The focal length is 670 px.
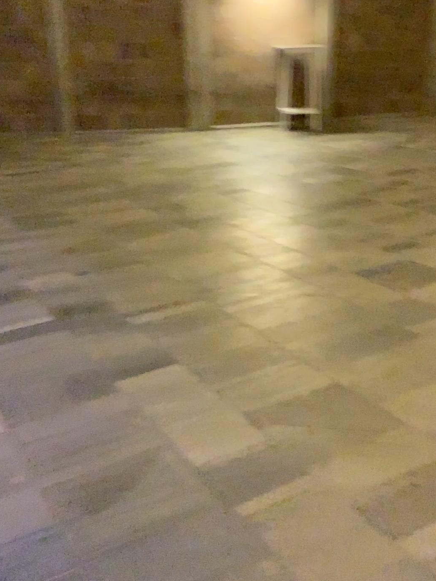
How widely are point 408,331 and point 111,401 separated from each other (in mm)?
1386

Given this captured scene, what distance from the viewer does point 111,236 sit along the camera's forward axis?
184 inches

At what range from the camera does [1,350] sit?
3084 mm

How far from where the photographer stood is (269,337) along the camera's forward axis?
3.11m

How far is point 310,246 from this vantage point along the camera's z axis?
4313 millimetres

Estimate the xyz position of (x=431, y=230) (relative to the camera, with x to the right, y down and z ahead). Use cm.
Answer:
(143, -40, 451)

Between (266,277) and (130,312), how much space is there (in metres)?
0.83

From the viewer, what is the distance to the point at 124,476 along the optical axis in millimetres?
2201

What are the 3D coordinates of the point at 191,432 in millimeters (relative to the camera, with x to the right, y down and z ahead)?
(-96, 500, 2421)

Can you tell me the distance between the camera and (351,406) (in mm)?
2533

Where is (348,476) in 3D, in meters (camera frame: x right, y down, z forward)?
(0.41, 0.58, 2.15)

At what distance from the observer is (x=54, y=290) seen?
3763 mm

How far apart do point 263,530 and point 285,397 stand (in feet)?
2.40

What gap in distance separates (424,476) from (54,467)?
1.18 meters

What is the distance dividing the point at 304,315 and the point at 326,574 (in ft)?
5.43

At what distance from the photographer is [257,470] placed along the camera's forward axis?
220cm

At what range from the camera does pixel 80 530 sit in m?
1.97
